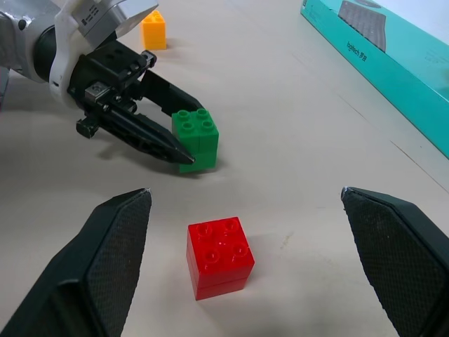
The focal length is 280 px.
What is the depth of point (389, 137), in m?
0.303
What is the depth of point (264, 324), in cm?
15.4
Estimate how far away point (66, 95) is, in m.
0.200
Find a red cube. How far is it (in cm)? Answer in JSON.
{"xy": [220, 260], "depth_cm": 14.3}
